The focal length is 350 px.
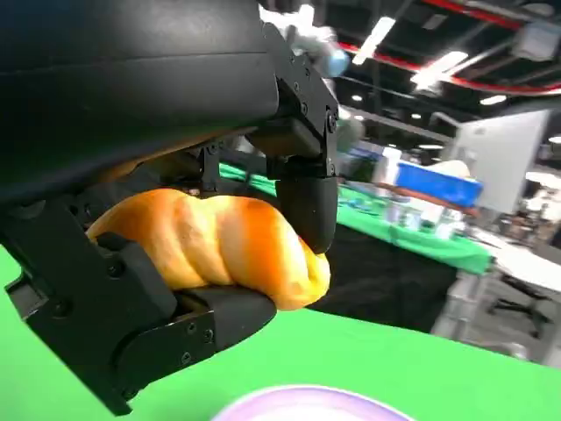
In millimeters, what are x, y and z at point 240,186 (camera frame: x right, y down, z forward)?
(-109, -62, 847)

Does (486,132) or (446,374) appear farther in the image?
(486,132)

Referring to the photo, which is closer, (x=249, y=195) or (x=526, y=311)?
(x=249, y=195)

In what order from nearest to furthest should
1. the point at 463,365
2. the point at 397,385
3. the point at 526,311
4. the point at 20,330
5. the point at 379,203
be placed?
the point at 20,330 < the point at 397,385 < the point at 463,365 < the point at 379,203 < the point at 526,311

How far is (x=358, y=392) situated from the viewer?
0.32 meters

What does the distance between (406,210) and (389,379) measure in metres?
0.65

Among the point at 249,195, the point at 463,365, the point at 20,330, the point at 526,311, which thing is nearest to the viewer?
the point at 20,330

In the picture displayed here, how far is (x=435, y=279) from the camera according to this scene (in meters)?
0.85

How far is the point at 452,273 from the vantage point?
0.86 meters

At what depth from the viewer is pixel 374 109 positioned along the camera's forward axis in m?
5.66

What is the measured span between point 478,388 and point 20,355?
0.43m

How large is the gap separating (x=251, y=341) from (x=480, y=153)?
1.32 m

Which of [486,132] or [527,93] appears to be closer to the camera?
[486,132]

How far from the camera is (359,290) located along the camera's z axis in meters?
0.83

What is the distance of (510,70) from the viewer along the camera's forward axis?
5.02 m

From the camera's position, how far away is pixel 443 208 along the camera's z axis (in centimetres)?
97.8

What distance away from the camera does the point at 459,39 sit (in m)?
4.75

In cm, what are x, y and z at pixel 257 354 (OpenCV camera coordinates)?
(-2.7, 13.7, 32.9)

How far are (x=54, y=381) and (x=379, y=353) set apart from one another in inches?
12.48

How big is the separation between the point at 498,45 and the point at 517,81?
93.4cm

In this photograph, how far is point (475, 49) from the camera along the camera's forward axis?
15.977ft

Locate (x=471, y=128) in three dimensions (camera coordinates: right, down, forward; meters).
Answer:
(0.780, -0.351, 1.438)

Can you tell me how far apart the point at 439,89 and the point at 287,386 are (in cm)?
628.9
